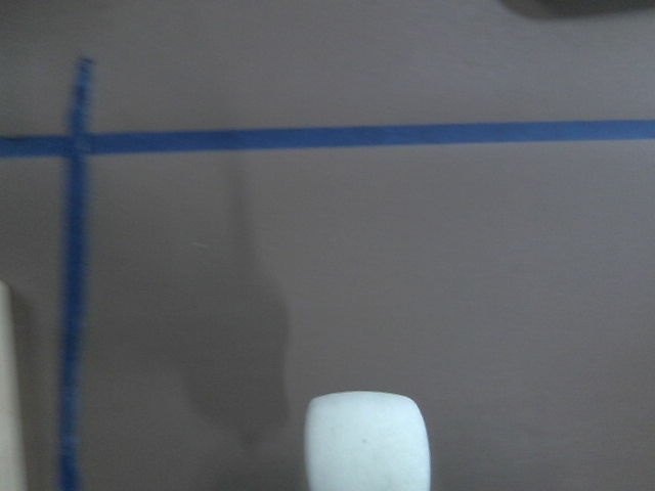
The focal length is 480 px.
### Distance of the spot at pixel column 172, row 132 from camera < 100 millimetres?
no

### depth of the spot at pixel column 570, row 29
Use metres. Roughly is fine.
0.24 metres

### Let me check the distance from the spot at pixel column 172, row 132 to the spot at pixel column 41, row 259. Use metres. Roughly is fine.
0.08 metres

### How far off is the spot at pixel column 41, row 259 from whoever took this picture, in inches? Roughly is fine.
8 inches

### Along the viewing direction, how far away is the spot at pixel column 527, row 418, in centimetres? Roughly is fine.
23 centimetres

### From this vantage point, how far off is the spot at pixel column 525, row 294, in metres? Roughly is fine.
0.23 metres

